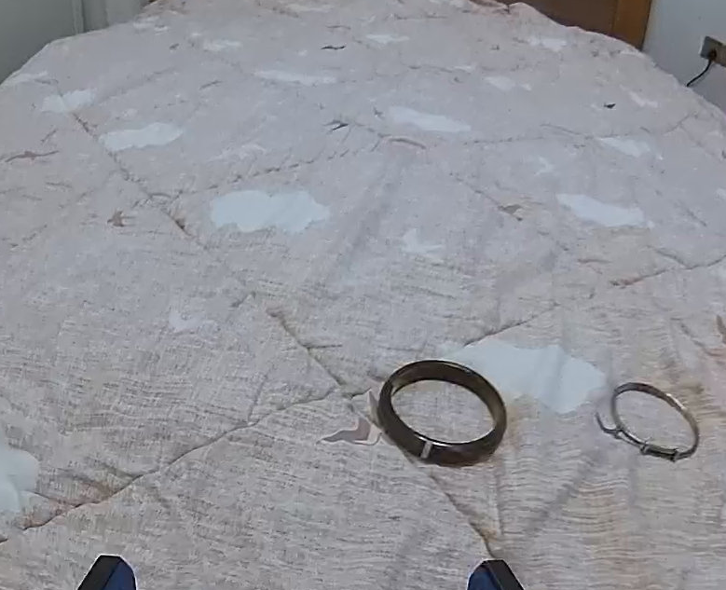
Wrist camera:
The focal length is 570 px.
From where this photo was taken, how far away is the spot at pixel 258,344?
35.3 cm
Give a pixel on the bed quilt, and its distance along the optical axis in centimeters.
196,305, 38.0 cm
